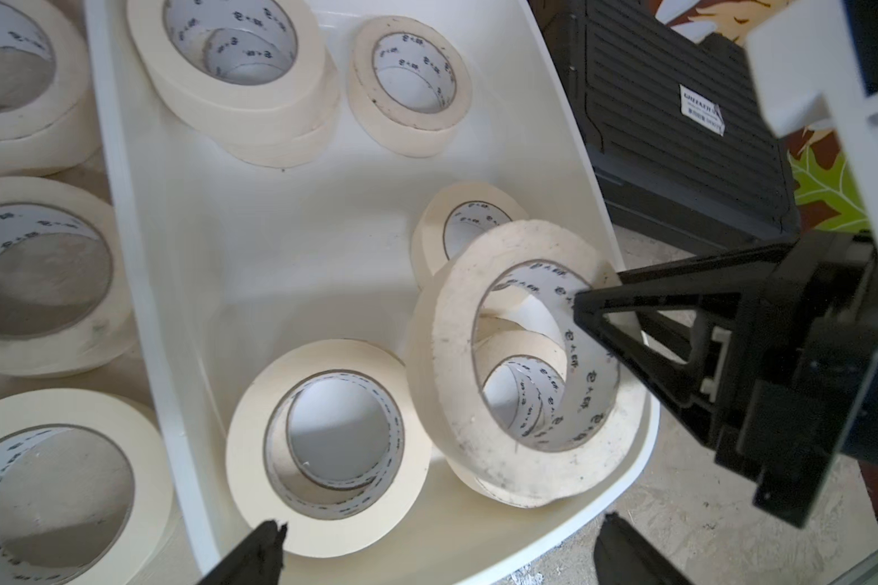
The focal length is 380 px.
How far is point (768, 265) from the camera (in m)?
0.135
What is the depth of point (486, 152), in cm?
40.3
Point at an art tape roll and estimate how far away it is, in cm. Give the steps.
Position in the image: (22, 215)
Edge pixels: (26, 177), (26, 375)
Size in the image = 375 - 177 = 198 px
True size ≈ 11.4 cm
Depth = focal length × true size / size in the image = 380 × 11.4 / 198 = 21.9 cm
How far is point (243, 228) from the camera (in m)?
0.297
